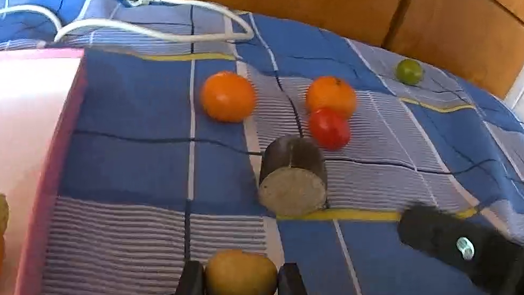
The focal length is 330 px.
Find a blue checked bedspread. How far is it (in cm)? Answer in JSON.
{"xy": [403, 294], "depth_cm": 14.7}
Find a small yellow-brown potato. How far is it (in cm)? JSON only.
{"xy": [241, 279], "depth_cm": 11.4}
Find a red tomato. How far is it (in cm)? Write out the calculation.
Location: (329, 129)
Edges: (322, 108), (336, 150)
Size in the image = sqrt((336 - 322)**2 + (150 - 108)**2) = 44 px
Physical size ~ 3.0 cm
Distance = focal length * physical size / size in the image = 330 * 3.0 / 44 = 22.5 cm
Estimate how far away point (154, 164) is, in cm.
17.5
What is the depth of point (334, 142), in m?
0.215
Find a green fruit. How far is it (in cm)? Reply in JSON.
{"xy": [409, 71], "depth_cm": 33.7}
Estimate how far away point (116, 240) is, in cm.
13.7
